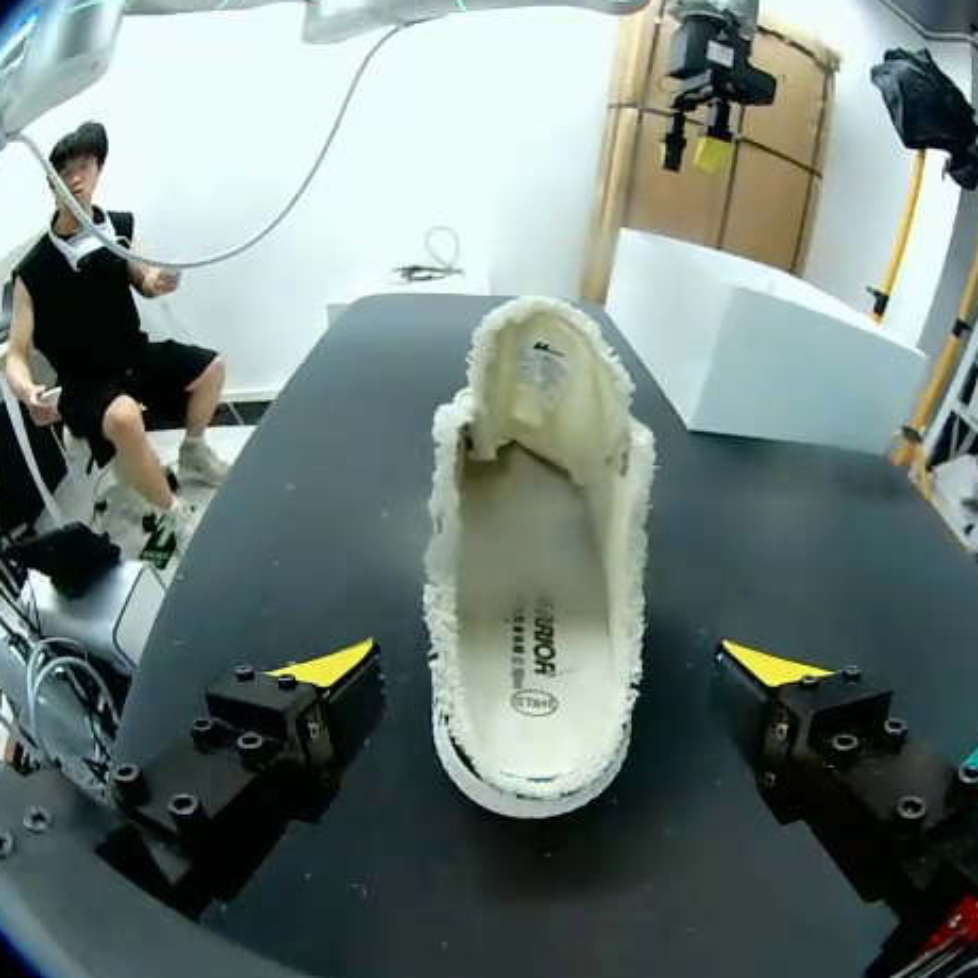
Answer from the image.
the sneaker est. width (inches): 3
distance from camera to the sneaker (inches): 8
